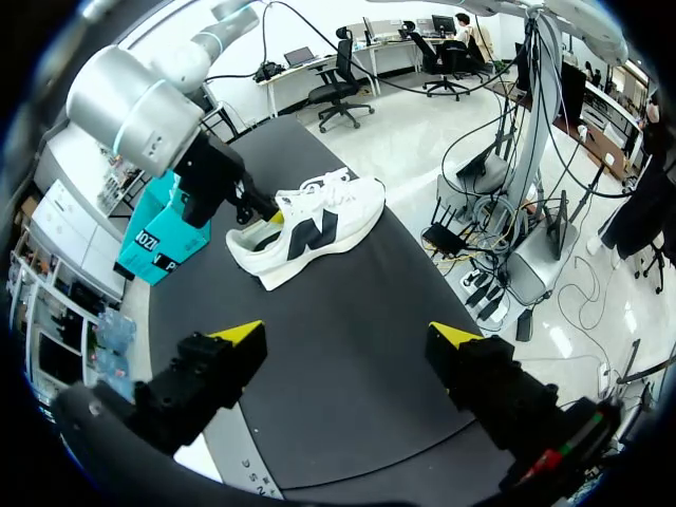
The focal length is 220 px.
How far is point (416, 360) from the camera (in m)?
0.267
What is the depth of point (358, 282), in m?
0.353
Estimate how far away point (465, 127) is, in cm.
173.7
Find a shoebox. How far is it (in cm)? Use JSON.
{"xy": [158, 242], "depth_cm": 42.4}
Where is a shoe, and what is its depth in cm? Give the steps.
Location: (330, 217)
Opposite edges: (293, 191), (324, 253)
Span in the image = √((324 − 293)² + (253 − 191)²) = 69 px
Actual span ≈ 11.7 cm
Distance = focal length × actual span ÷ span in the image = 220 × 11.7 ÷ 69 = 37.3 cm
